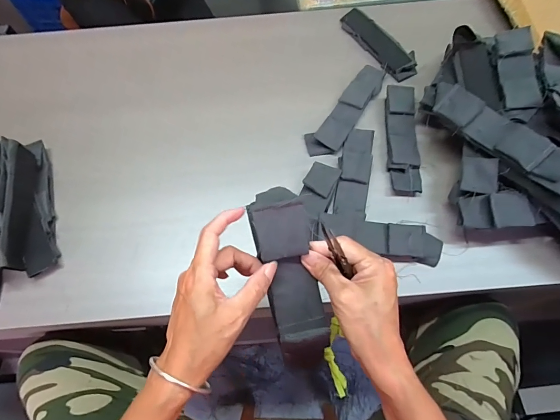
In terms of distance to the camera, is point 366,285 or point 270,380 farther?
point 270,380

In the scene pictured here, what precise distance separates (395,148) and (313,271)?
0.31 meters

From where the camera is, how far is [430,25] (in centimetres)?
67.5

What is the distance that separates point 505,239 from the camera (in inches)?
18.66

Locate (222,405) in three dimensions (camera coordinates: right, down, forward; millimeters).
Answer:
(-179, 612, 1033)

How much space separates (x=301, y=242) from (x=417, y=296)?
0.25m

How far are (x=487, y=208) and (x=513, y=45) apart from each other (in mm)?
266

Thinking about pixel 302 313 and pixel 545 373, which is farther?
pixel 545 373

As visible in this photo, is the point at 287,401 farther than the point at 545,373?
No

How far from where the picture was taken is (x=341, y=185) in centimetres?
50.0

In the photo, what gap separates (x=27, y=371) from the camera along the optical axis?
44.9cm

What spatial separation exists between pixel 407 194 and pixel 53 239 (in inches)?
20.69

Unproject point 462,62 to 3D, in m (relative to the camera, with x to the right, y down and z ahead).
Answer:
(0.286, -0.231, 0.525)

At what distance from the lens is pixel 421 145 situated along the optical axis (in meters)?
0.55

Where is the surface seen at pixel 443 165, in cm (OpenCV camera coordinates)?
(26.0, -7.1, 53.1)

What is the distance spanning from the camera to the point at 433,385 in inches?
17.41

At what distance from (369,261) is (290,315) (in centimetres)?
9.1

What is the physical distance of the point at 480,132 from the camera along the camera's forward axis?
46.3 cm

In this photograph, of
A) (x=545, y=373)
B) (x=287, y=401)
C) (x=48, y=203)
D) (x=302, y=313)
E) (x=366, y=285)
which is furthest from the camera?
(x=545, y=373)

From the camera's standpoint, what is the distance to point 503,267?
459 mm

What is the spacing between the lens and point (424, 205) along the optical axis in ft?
1.64

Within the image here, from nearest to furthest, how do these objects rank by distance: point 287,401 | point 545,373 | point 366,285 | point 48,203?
point 366,285
point 48,203
point 287,401
point 545,373

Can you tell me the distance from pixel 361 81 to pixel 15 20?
6.080ft
